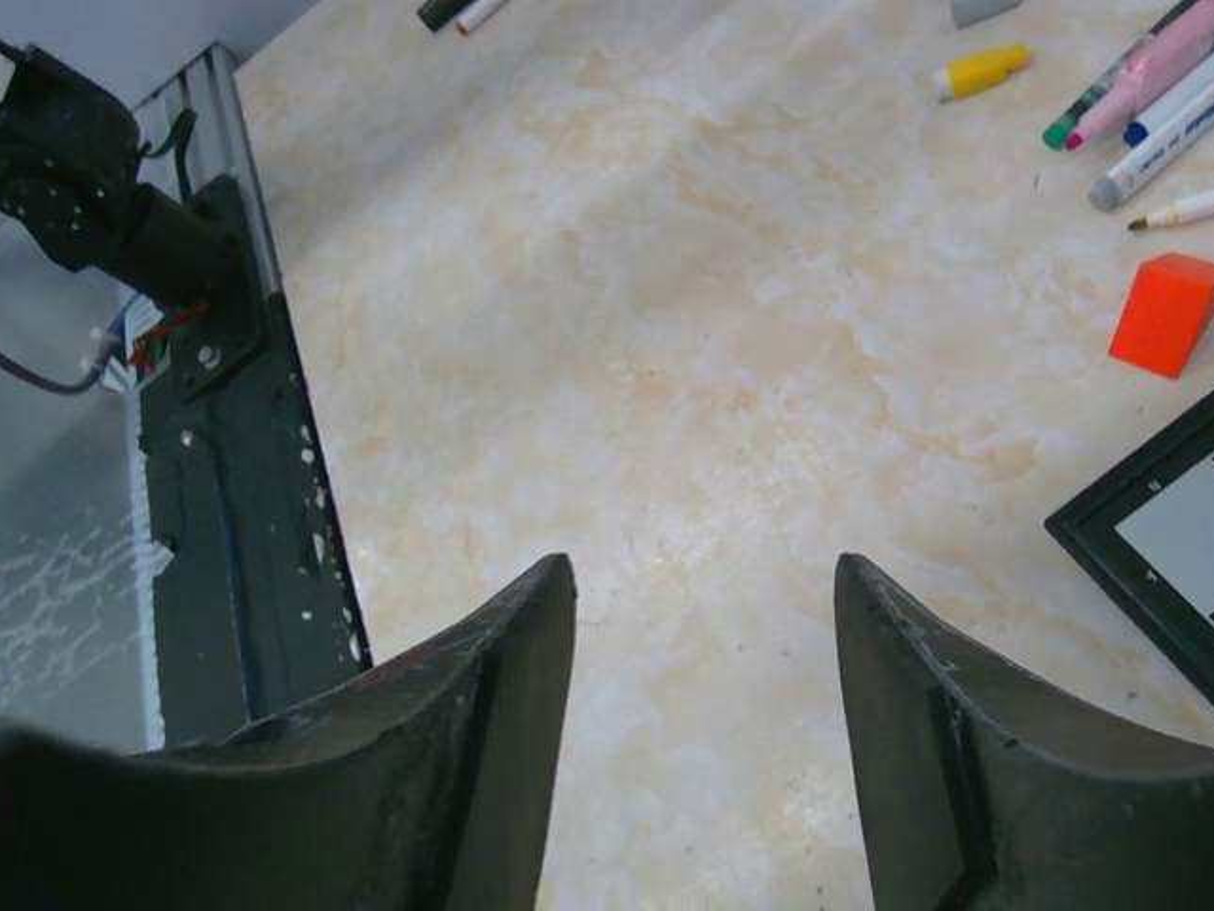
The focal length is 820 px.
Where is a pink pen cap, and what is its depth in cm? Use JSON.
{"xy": [1186, 42], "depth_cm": 31.3}
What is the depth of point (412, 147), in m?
0.53
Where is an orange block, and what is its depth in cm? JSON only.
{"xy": [1180, 283], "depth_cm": 27.3}
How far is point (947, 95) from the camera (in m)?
0.37
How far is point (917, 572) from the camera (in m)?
0.29
